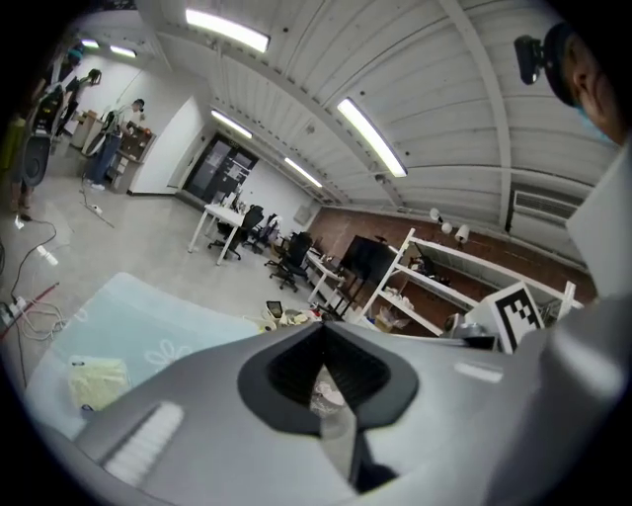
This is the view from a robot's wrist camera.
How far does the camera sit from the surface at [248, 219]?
2.68 m
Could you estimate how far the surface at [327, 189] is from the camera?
4.26 m
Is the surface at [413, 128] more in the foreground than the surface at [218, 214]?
Yes
